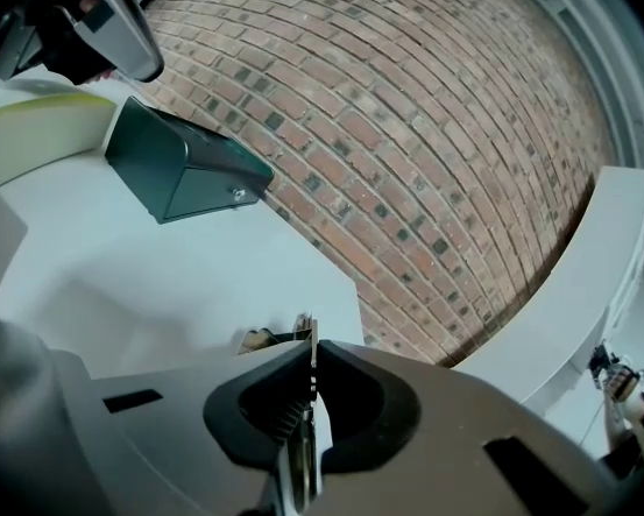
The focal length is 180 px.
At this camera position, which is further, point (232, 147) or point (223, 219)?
point (232, 147)

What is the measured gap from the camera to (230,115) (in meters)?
0.359

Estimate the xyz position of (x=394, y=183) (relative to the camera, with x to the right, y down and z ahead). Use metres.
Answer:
(0.177, -0.182, 0.393)

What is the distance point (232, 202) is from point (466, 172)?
1.808 feet

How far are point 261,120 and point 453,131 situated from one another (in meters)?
0.492

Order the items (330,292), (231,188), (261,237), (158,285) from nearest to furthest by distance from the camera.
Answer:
(158,285)
(231,188)
(261,237)
(330,292)

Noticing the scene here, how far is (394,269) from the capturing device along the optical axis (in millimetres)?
468

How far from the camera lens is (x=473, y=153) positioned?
1.107ft

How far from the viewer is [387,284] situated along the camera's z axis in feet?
1.592

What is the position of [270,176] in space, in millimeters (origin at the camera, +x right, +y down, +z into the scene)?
(-104, -164, 328)

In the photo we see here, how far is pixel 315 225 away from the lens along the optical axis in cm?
44.5

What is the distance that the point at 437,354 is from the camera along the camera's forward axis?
57.0 cm

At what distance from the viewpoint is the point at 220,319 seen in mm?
127

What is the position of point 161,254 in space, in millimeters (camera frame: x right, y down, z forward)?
(-139, -2, 122)

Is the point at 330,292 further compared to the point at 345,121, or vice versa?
the point at 345,121

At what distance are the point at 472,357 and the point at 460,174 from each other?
0.611 meters

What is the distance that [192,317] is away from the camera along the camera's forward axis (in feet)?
0.363

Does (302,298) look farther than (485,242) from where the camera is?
No

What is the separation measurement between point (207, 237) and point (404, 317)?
0.563m

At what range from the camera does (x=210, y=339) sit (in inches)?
4.28

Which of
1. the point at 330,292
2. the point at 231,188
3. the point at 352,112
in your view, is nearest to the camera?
the point at 231,188

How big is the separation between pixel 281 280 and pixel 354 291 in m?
0.220
